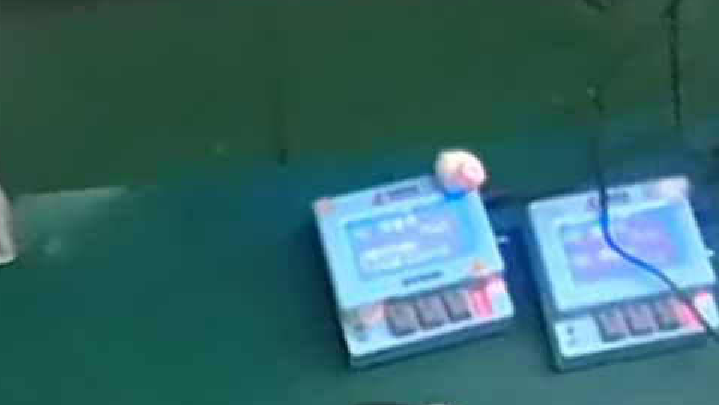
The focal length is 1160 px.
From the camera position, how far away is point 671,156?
2.455ft

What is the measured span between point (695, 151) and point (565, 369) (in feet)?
0.56

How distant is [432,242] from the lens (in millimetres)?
707

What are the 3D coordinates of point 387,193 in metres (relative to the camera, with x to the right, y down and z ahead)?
(0.018, -0.006, 0.720)

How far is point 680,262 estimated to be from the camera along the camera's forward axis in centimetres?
68.6

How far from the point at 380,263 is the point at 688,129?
23.1 centimetres

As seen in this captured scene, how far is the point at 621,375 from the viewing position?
0.69 m

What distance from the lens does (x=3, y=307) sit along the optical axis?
83.9 cm

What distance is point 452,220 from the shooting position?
0.71 metres

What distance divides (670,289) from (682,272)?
17 millimetres

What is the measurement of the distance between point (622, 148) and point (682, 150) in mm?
40

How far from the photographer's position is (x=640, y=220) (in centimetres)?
70.2

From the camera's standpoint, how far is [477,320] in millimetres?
694

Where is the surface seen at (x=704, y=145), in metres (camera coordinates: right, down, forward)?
(0.232, -0.038, 0.759)

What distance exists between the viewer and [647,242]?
68.7cm

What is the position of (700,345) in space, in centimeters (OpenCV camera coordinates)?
(20.3, 8.6, 67.4)
